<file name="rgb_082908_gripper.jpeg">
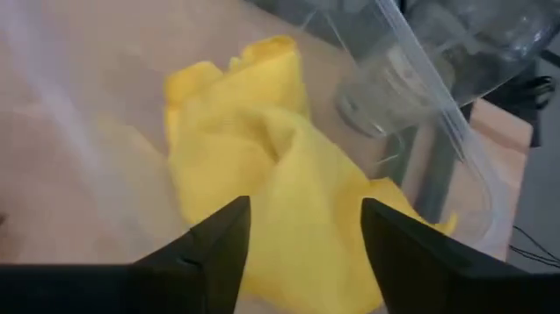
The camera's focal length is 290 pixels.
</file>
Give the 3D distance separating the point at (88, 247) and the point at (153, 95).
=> about 14.9cm
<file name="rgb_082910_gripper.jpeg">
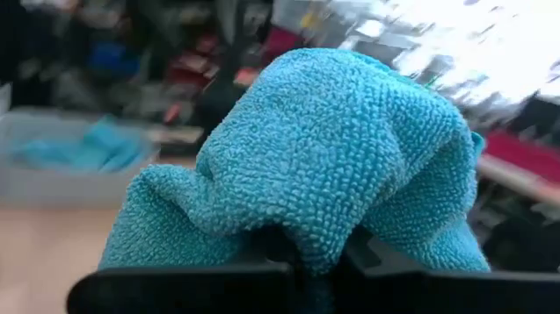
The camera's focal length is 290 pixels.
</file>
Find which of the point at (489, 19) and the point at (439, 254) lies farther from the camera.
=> the point at (489, 19)
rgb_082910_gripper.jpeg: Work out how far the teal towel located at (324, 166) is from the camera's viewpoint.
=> about 7.6cm
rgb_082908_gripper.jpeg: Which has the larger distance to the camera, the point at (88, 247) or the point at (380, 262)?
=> the point at (88, 247)
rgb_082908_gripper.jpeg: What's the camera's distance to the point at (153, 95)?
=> about 28.1cm
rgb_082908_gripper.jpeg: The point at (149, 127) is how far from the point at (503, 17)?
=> about 28.2cm
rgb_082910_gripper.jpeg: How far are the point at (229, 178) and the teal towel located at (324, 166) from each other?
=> about 2.7cm
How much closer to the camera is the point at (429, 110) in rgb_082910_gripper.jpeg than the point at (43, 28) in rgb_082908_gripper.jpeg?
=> 18.8cm
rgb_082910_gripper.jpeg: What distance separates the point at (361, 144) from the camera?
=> about 7.6cm
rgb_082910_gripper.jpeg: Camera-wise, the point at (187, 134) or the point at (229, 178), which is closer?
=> the point at (229, 178)
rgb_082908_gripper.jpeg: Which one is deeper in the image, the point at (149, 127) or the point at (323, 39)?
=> the point at (323, 39)
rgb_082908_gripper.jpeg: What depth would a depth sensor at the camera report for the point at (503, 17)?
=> about 16.0cm
